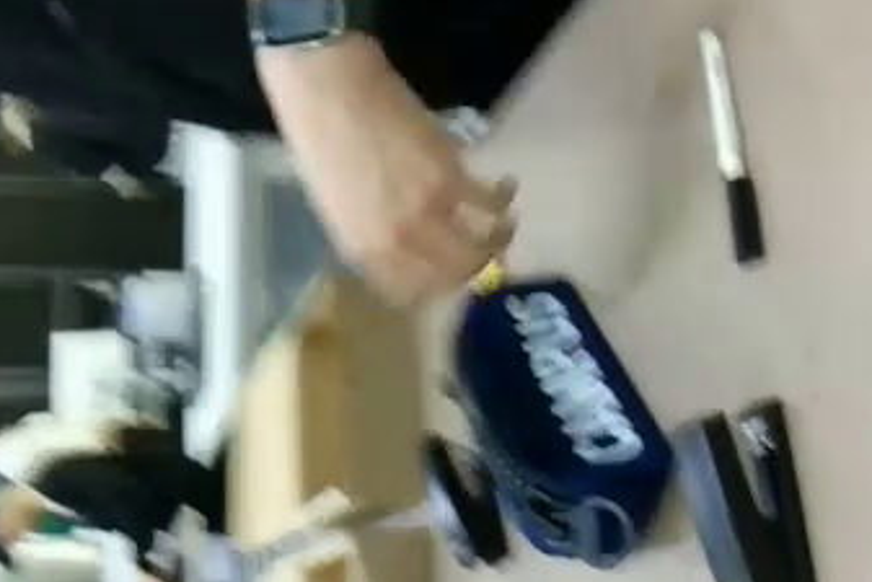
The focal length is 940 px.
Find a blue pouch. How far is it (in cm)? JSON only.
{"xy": [567, 438], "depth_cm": 56.0}
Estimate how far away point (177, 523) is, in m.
2.698
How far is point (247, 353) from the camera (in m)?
2.080
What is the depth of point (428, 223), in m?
0.465
